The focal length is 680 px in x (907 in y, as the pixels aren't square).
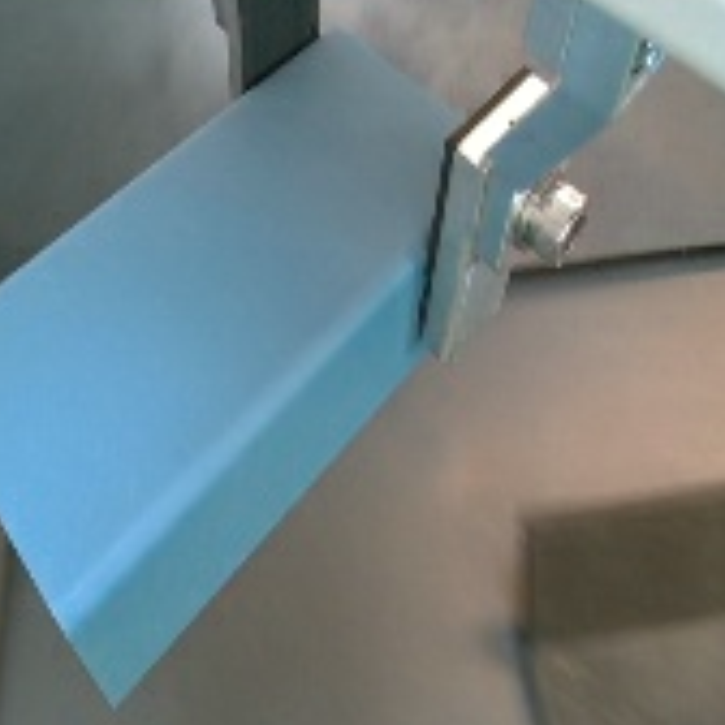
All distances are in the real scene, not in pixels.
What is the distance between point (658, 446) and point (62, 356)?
0.918 ft

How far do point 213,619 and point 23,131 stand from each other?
0.20 metres

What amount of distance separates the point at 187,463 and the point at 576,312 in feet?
0.94

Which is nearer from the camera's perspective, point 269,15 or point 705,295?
point 269,15

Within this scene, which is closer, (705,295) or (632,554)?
(632,554)

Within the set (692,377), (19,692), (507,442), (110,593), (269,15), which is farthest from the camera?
(692,377)

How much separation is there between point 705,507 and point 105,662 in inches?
9.14

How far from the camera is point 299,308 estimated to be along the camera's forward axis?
124mm

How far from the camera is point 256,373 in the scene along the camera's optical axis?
4.61 inches

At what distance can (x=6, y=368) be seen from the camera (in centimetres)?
11.3

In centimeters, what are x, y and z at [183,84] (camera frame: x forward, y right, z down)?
(32.2, -8.7, -10.2)

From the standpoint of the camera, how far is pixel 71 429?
10.9 cm

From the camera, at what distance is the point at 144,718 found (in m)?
0.25

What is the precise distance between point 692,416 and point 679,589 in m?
0.08

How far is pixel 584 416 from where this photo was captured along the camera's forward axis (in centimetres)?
32.6

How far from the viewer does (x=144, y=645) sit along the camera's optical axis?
0.382ft

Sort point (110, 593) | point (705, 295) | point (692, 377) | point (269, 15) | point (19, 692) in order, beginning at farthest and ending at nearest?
1. point (705, 295)
2. point (692, 377)
3. point (19, 692)
4. point (269, 15)
5. point (110, 593)

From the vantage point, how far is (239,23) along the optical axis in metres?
0.15

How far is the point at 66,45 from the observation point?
311mm

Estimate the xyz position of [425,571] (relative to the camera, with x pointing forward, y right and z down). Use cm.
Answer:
(28.3, 2.6, 6.5)

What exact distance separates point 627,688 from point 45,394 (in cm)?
22.9

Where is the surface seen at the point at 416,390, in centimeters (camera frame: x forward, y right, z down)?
(32.8, 2.5, 1.0)

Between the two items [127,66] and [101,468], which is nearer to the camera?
[101,468]
